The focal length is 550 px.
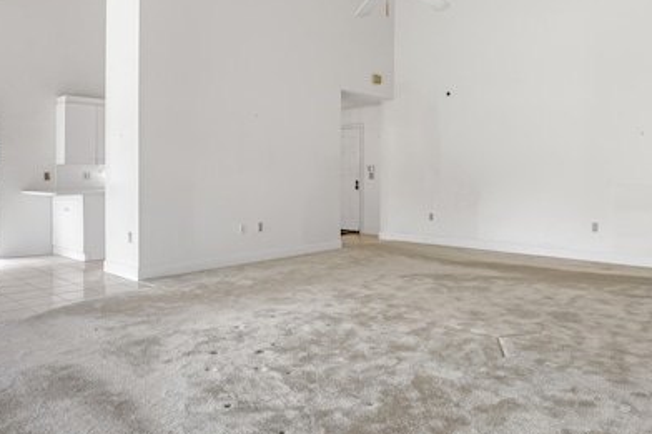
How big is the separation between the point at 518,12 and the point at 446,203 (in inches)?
109

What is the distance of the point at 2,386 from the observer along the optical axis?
9.24 ft

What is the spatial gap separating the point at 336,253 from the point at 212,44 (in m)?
3.04

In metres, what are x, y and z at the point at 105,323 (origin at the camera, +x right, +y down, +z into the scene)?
(-1.57, 0.75, 3.95)

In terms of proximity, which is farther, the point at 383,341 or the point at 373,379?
the point at 383,341

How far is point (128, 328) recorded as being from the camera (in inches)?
151

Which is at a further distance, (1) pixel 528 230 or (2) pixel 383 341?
(1) pixel 528 230

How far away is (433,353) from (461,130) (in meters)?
5.00

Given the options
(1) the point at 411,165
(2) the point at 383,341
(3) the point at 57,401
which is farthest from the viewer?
(1) the point at 411,165

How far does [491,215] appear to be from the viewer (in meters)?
7.57

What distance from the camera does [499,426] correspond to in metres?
2.48

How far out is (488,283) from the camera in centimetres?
545

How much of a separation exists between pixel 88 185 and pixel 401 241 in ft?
14.9

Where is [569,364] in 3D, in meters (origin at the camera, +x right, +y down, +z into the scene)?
(1.38, 0.83, 3.25)

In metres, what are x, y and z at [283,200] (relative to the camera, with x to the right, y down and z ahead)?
(-0.53, -0.21, 6.76)

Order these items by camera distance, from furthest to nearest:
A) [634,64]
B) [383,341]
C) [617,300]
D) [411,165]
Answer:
[411,165]
[634,64]
[617,300]
[383,341]

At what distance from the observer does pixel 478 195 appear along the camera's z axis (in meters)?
7.68

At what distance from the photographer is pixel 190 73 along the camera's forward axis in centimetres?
561

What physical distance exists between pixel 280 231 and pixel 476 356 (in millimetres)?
3751

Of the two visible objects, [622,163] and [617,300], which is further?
[622,163]

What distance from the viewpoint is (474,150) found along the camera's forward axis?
25.2 feet

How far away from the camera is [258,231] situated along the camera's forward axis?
6.49 metres

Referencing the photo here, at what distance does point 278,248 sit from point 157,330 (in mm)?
3030
